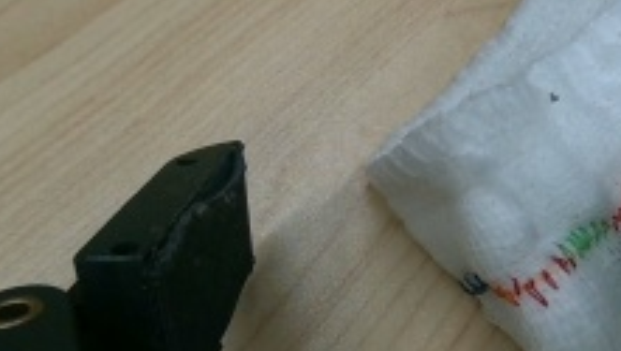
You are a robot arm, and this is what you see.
more distant of point (x=549, y=276) / point (x=293, y=102):
point (x=293, y=102)
more distant of point (x=380, y=200) / point (x=178, y=318):
point (x=380, y=200)
more distant of point (x=490, y=110) / point (x=310, y=231):
point (x=310, y=231)
camera depth of point (x=293, y=248) (centimeters):
11.1
